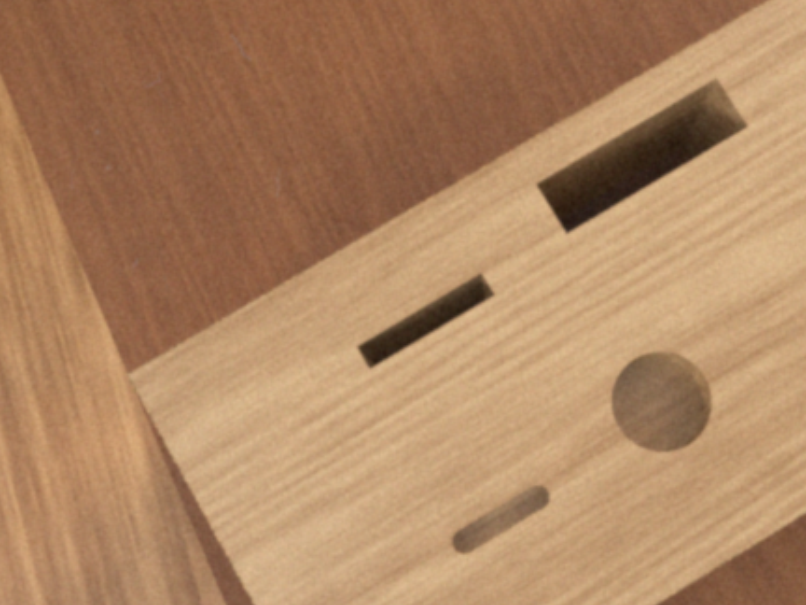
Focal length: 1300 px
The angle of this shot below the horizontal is 80°.
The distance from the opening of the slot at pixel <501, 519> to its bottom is 0.7 centimetres.
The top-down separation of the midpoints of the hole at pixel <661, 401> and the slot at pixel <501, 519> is 5.4 centimetres.
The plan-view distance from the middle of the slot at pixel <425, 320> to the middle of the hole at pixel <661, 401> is 6.8 centimetres.
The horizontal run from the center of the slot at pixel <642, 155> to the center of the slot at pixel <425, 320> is 7.6 centimetres.
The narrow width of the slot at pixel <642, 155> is 1.6 centimetres.
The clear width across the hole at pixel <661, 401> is 2.7 centimetres.
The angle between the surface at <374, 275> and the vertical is 90°.
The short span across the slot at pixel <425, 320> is 0.7 centimetres.
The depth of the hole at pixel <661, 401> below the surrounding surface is 1.5 centimetres.
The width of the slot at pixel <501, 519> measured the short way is 0.6 centimetres.
